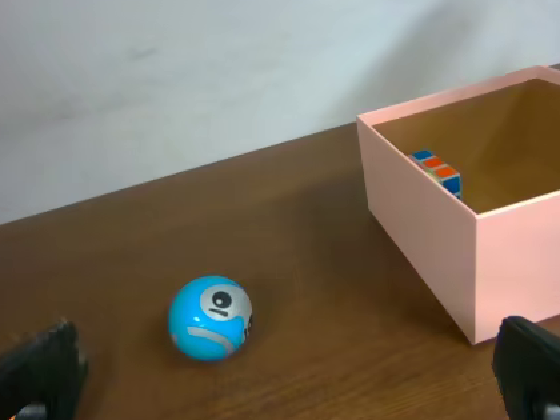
Give the lateral move that would center the gripper on the blue ball.
Left by 5.5 cm

Suppose you drive the end effector forward by 6 cm. Would you still come up short of the blue ball? Write 1 for yes and 0 for no.
1

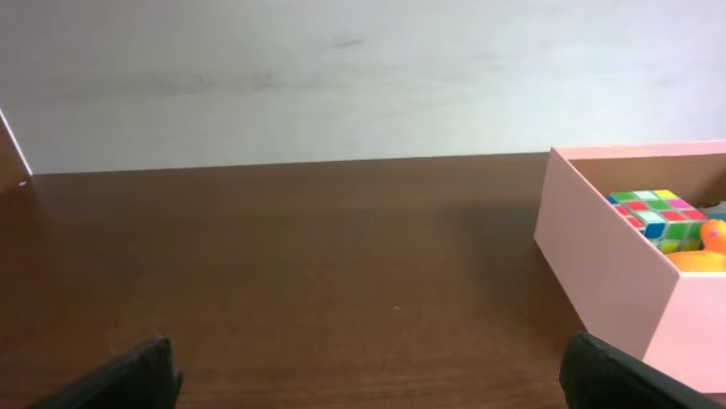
Give the lateral move that would center the gripper on the orange toy at pixel (725, 256).
Right by 24.7 cm

Suppose you drive the end effector forward by 40 cm. Would you still come up short of the orange toy at pixel (725, 256)? Write 1 for yes and 0 for no.
0

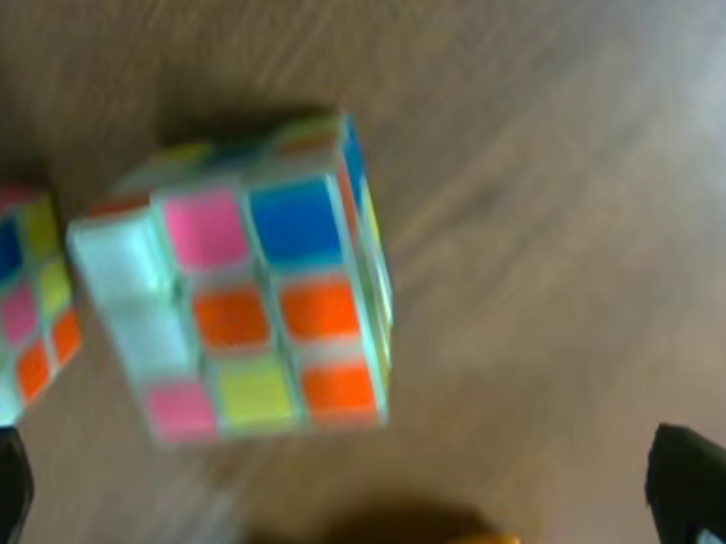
Give the lateral move that would center the gripper on the cube at pixel (227, 249).
Left by 1.9 cm

Suppose you drive the end effector forward by 2 cm. Would you still come up short of the cube at pixel (227, 249)? Write 1 for yes and 0 for no.
1

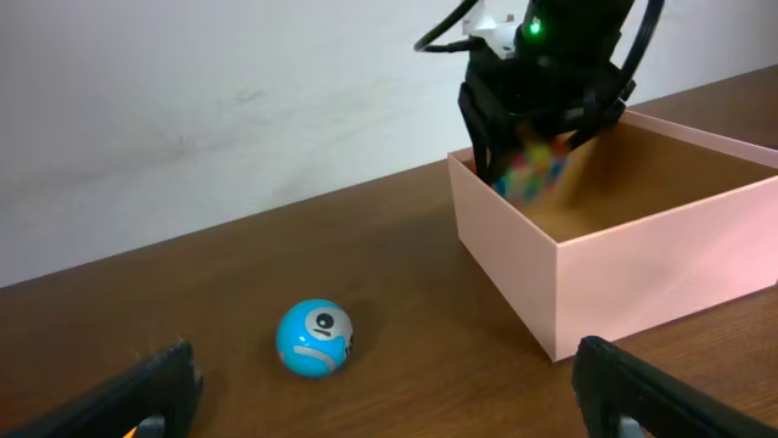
Give the lateral move that would center the gripper on the blue ball.
Left by 5.5 cm

Suppose you drive the end effector forward by 20 cm. Would you still come up short of the blue ball? Write 1 for yes and 0 for no.
0

